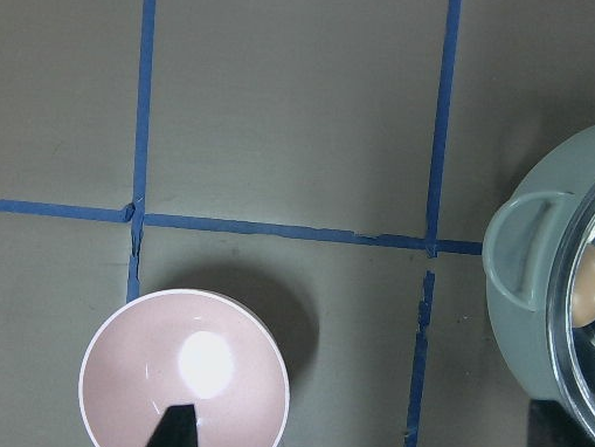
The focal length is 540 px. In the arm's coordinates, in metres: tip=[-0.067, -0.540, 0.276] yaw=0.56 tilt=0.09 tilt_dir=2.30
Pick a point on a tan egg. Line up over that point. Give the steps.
Tan egg: pixel (592, 283)
Going straight down, the gripper lands at: (340, 283)
Error right in the picture ≈ 0.167 m
Error up in the picture ≈ 0.008 m
Picture right, in the arm's axes = (cos(yaw), sin(yaw)) = (cos(0.56), sin(0.56)) = (0.847, 0.531)
Picture up, in the arm's axes = (-sin(yaw), cos(yaw)) = (-0.531, 0.847)
Move = error right · picture right + error up · picture up = 0.167 · (0.847, 0.531) + 0.008 · (-0.531, 0.847) = (0.137, 0.095) m
New position = tip + move = (-0.067, -0.540) + (0.137, 0.095) = (0.070, -0.445) m
Distance to move = √(0.137² + 0.095²) = 0.167 m
Lined up to begin with (within 0.02 m)? 0.167 ≥ 0.02, so no
